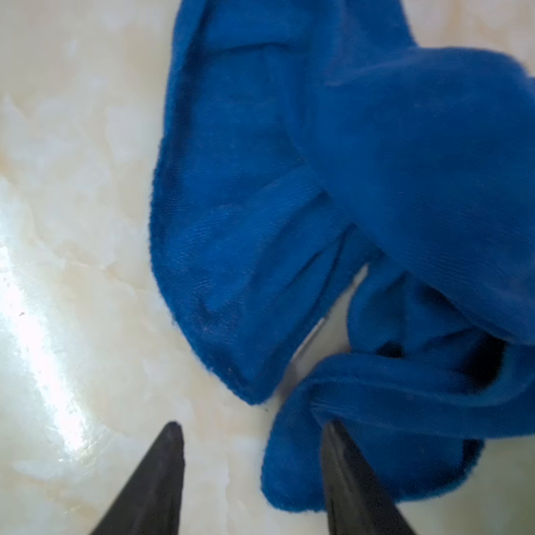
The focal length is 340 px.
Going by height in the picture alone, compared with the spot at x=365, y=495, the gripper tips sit higher.
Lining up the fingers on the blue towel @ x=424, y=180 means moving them 5.9 centimeters right and 5.5 centimeters up.
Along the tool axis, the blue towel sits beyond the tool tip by 4.8 centimeters.
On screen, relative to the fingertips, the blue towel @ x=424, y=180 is higher.
